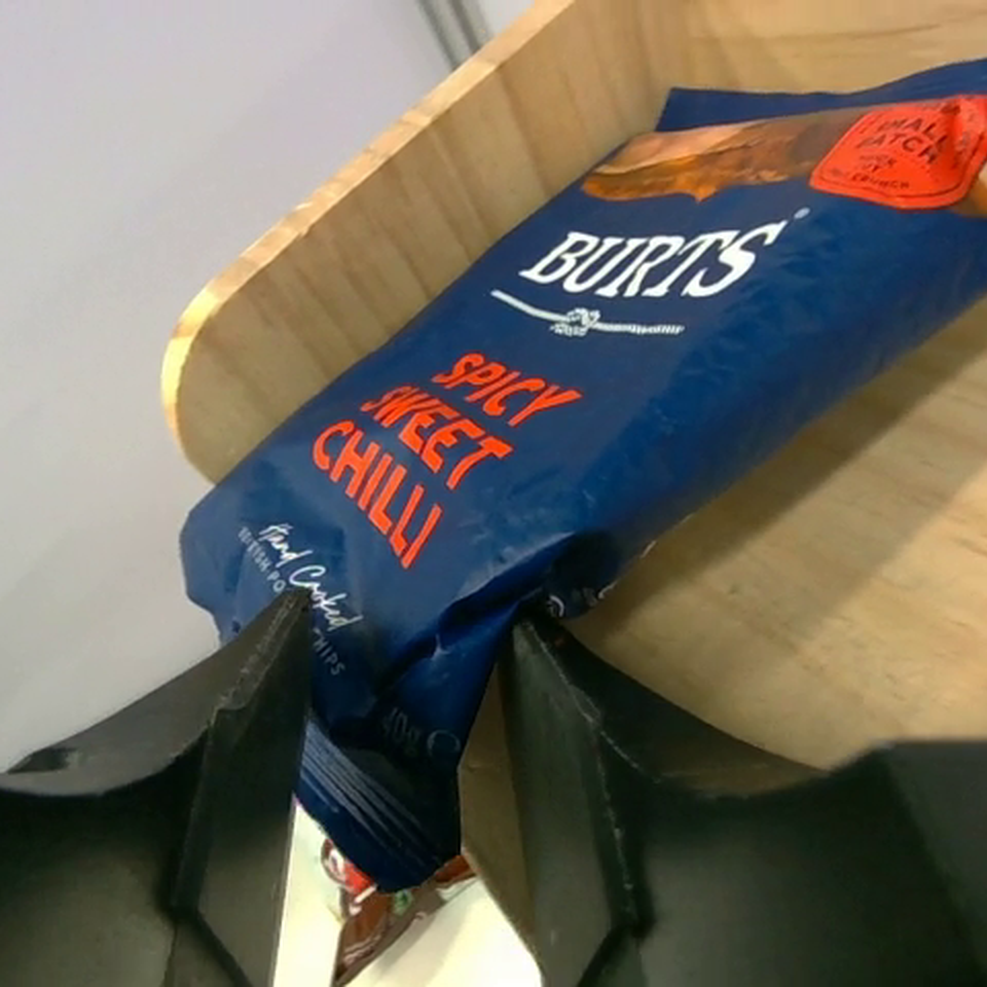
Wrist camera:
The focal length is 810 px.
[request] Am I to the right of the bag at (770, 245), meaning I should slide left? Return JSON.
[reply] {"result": false}
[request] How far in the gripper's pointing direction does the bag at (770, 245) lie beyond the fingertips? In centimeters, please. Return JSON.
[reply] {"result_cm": 4.3}
